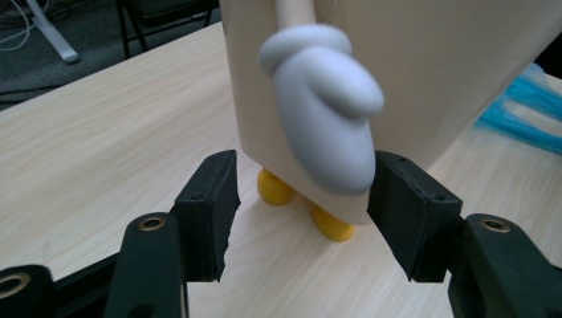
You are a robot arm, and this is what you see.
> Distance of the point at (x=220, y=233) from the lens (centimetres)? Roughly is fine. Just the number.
8
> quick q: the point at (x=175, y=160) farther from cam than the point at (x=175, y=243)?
Yes.
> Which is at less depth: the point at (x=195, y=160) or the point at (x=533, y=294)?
point at (x=533, y=294)
